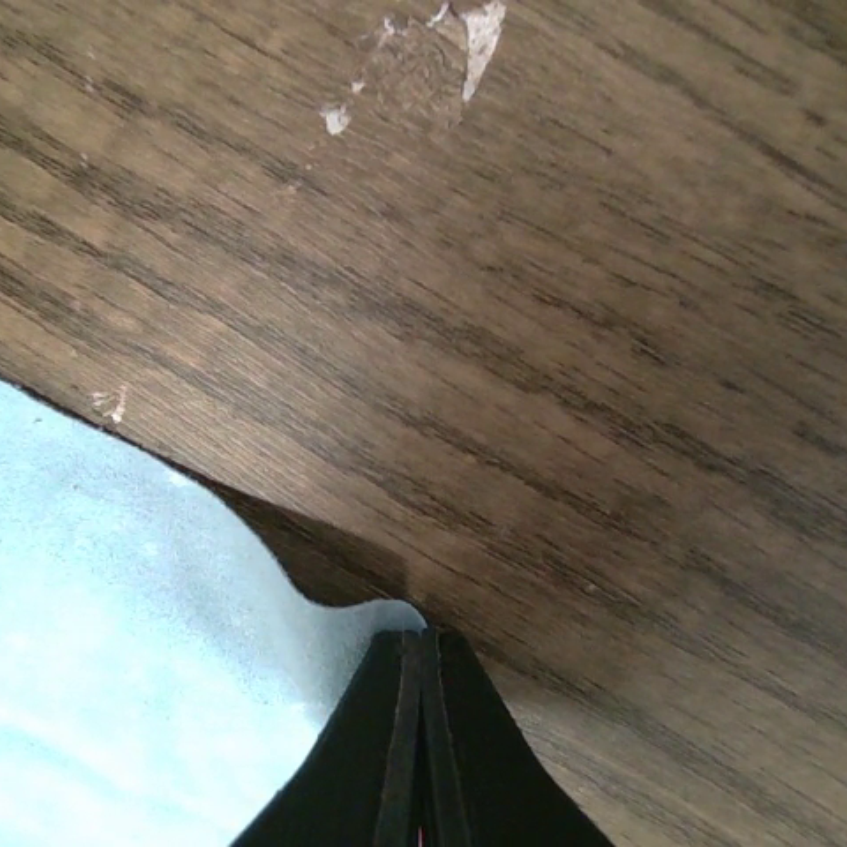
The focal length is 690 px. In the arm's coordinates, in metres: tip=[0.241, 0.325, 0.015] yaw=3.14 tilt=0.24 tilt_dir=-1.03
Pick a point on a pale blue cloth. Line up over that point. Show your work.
Pale blue cloth: at (87, 662)
Going straight down, the gripper lands at: (420, 666)
Gap right in the picture ~ -0.050 m
Gap up in the picture ~ -0.003 m
Picture right, in the arm's axes = (cos(yaw), sin(yaw)) = (cos(3.14), sin(3.14)) = (-1.000, 0.002)
Picture up, in the arm's axes = (-sin(yaw), cos(yaw)) = (-0.002, -1.000)
Move = gap right * picture right + gap up * picture up = -0.050 * (-1.000, 0.002) + (-0.003) * (-0.002, -1.000) = (0.050, 0.003) m
New position = tip + move = (0.241, 0.325) + (0.050, 0.003) = (0.291, 0.328) m
Length of the move = sqrt(0.050**2 + 0.003**2) = 0.050 m
Lined up already (within 0.02 m)? 0.050 >= 0.02, so no
